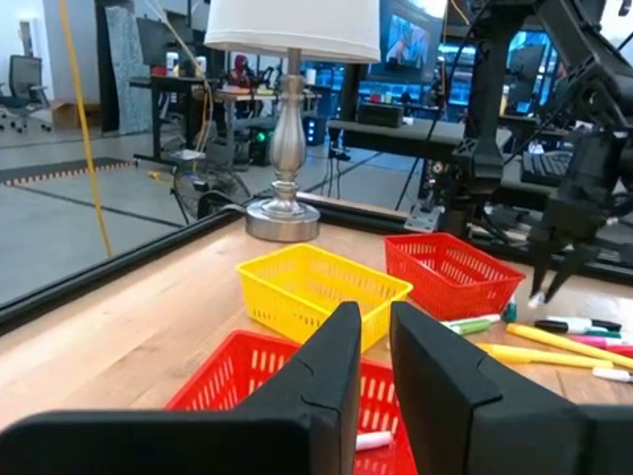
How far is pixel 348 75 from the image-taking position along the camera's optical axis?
1177 mm

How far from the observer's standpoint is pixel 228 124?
14.541ft

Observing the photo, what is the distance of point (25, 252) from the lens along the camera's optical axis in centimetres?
232.0

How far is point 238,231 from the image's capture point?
0.716m

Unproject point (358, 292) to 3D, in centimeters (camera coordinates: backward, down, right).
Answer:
(-47.6, 6.1, 4.7)

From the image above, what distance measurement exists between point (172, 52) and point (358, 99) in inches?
145.41

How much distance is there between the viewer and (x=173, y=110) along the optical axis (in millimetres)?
4828

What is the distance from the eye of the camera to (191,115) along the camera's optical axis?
4472 mm

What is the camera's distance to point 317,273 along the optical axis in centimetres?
51.5

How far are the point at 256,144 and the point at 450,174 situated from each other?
412.5 cm

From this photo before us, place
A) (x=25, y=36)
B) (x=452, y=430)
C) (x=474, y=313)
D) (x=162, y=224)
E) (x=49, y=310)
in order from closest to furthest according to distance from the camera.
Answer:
(x=452, y=430)
(x=49, y=310)
(x=474, y=313)
(x=162, y=224)
(x=25, y=36)

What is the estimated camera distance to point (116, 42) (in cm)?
495.6

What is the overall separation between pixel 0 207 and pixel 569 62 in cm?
344.1

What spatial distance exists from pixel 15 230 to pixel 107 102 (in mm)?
3212

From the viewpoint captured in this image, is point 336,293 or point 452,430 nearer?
point 452,430

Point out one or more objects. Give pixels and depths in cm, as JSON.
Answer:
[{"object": "yellow basket", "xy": [305, 285], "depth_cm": 52.2}, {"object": "lamp", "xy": [286, 119], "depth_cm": 67.9}]

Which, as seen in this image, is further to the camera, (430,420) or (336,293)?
(336,293)

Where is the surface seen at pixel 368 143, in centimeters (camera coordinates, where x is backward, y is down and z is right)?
(-118.7, -26.2, 14.5)
